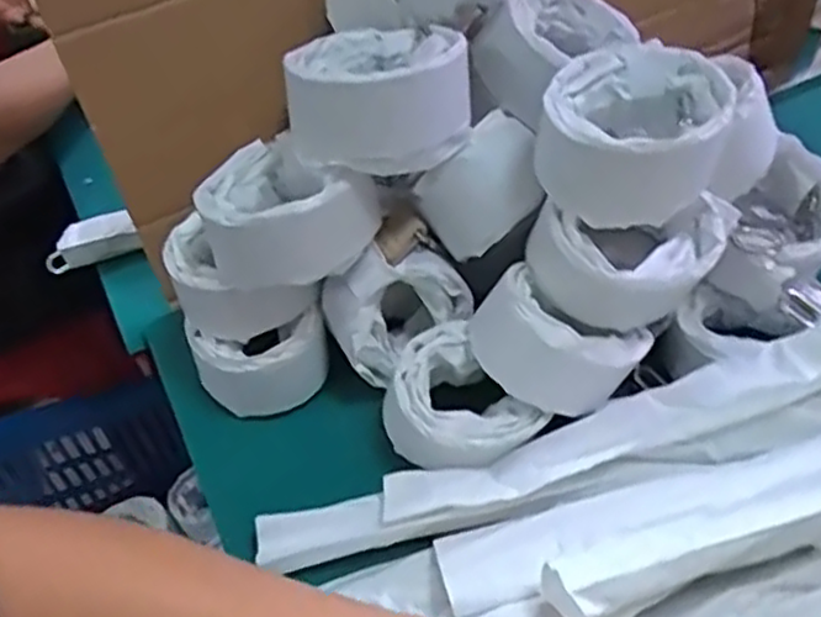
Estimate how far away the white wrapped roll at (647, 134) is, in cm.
43.4
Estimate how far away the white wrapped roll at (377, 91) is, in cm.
43.4
